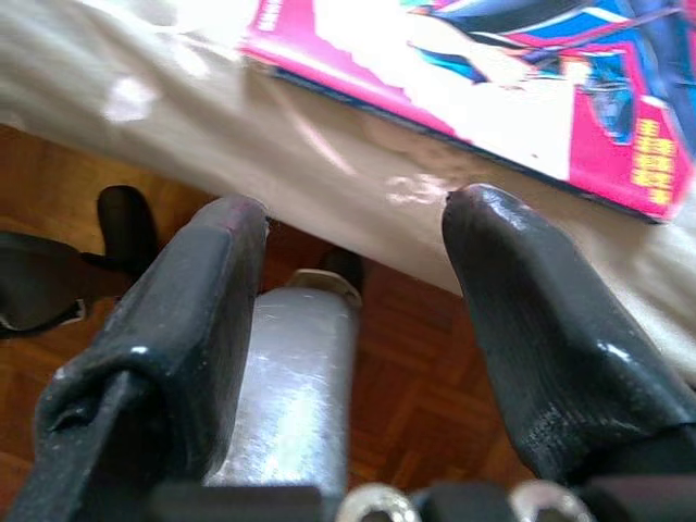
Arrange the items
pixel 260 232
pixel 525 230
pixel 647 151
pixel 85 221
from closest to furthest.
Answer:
1. pixel 525 230
2. pixel 260 232
3. pixel 647 151
4. pixel 85 221

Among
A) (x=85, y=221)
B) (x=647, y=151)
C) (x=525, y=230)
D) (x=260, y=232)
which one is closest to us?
(x=525, y=230)

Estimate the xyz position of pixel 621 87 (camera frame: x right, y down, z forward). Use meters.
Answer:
(0.128, -0.079, 0.197)

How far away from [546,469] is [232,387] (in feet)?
0.16

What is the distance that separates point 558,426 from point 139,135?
0.806ft

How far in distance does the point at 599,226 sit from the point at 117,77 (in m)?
0.26

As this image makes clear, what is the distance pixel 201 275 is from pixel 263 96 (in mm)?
174

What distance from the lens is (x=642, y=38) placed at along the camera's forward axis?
0.636 ft

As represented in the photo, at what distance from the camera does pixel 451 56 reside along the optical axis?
0.655 ft

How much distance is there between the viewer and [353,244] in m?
0.25

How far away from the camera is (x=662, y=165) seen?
0.20 metres

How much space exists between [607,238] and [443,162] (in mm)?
91

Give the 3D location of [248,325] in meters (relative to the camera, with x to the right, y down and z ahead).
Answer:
(-0.018, 0.013, 0.081)

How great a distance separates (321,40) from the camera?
19.8 cm

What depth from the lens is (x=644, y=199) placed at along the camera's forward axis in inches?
7.82

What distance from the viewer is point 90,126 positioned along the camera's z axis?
243 mm

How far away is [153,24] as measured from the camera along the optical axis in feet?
0.69

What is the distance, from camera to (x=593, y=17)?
19.4cm

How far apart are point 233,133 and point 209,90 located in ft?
0.08

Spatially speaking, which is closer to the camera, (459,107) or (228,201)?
(228,201)

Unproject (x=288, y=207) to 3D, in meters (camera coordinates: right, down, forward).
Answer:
(-0.031, -0.028, 0.244)

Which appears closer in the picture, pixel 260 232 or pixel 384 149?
pixel 260 232

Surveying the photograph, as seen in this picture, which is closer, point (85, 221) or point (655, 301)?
point (655, 301)
